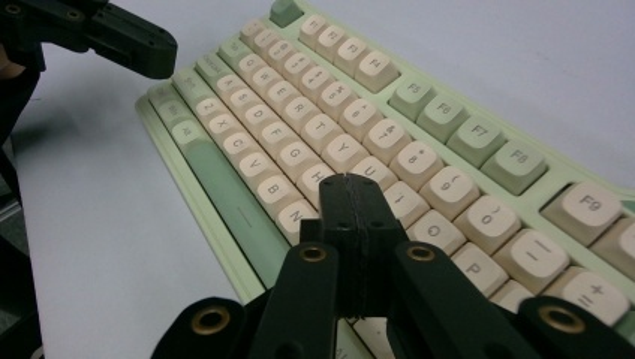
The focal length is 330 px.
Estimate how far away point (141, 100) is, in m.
0.217
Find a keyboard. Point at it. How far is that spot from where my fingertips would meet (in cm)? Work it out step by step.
Where the fingertips would meet: pixel (342, 198), depth ≈ 11.2 cm
Keyboard: pixel (337, 126), depth ≈ 16.3 cm
Forward = object depth - fingertip depth = 16.3 - 11.2 = 5.1 cm
Right of the fingertips ≈ 0.2 cm
Down from the fingertips ≈ -3.3 cm
Distance = √(forward² + right² + down²) = √(5.1² + 0.2² + (-3.3)²) = 6.1 cm
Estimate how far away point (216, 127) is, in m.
0.179
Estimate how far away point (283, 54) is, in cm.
19.6
